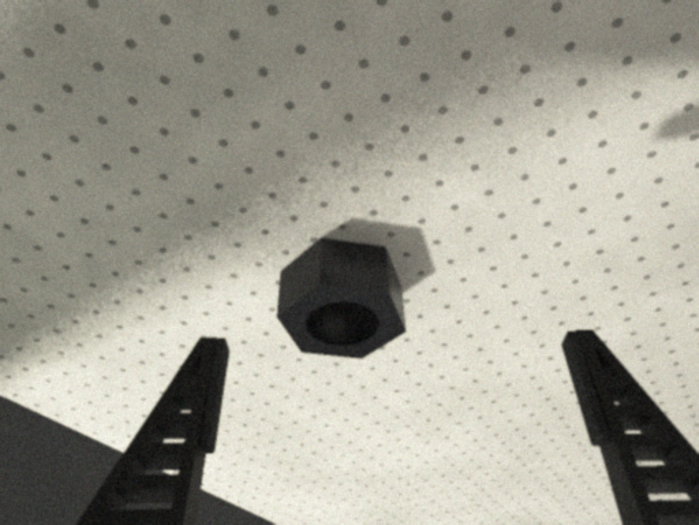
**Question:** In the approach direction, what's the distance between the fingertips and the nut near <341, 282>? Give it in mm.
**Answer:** Ignoring sideways offset, the nut near <341, 282> is ahead of the fingertips along the gripper's axis by 34 mm.

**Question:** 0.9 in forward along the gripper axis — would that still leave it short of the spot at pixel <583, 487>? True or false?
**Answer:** true

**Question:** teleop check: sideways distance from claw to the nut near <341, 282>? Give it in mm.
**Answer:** The lateral shift required before the jaws line up with the nut near <341, 282> is 13 mm to the left.

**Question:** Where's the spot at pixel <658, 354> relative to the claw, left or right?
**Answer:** Relative to my fingers, the spot at pixel <658, 354> is on my right.

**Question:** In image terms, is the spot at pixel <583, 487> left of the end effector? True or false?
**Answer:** false

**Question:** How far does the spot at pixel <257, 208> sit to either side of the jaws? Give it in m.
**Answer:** The TCP must translate sideways to align with the spot at pixel <257, 208>, by 0.040 m to the left.

